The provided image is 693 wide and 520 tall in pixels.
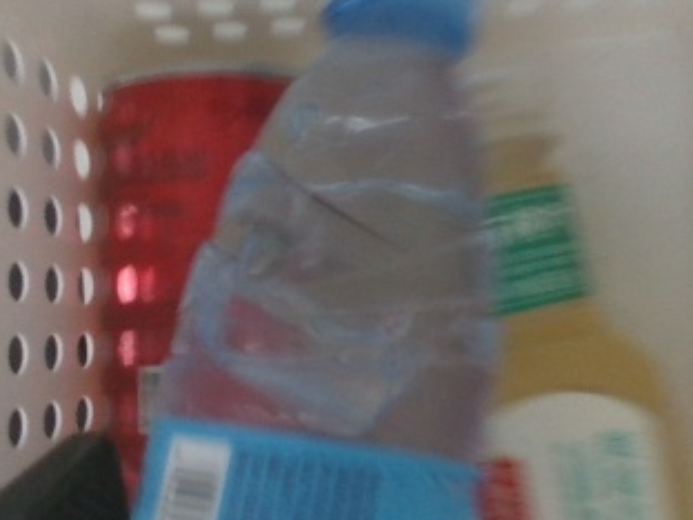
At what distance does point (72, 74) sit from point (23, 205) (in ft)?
0.14

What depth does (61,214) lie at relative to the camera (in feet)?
0.84

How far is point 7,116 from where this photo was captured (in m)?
0.23

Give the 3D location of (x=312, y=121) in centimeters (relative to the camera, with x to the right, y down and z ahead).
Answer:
(-0.7, -2.8, 20.4)

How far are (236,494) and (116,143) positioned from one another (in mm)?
128

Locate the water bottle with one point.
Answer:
(334,321)

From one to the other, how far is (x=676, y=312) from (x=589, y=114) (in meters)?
0.06

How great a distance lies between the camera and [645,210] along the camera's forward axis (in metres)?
0.28

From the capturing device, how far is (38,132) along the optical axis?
0.25m

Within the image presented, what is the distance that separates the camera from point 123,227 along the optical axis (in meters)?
0.27

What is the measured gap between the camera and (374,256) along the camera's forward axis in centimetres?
19.4

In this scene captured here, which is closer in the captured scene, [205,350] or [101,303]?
[205,350]

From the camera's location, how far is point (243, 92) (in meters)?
0.27

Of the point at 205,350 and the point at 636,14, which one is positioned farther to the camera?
the point at 636,14

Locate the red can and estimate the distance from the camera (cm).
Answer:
[167, 176], 26.5 cm

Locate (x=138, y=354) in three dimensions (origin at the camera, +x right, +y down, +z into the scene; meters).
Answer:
(-0.054, 0.025, 0.268)

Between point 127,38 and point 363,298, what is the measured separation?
0.13 m

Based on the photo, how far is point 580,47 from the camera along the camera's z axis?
0.938ft

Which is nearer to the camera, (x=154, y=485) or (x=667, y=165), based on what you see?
(x=154, y=485)
